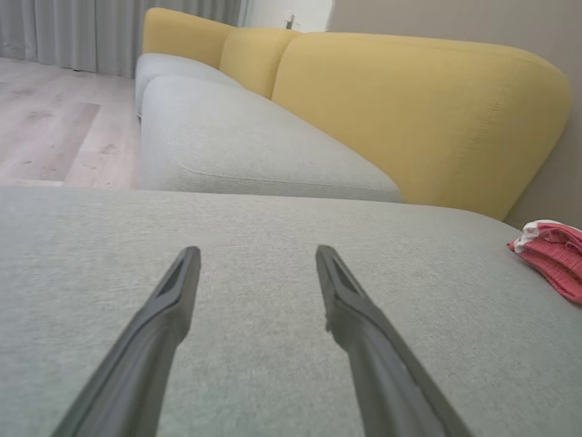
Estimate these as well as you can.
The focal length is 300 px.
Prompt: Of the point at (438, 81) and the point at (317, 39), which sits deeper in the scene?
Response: the point at (317, 39)

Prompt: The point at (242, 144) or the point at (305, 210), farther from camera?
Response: the point at (242, 144)

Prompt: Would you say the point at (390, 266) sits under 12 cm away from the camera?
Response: no

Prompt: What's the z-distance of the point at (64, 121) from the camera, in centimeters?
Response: roughly 141.9 cm

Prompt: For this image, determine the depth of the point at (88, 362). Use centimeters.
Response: roughly 12.7 cm

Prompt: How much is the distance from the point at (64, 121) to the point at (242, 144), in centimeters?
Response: roughly 140.4 cm

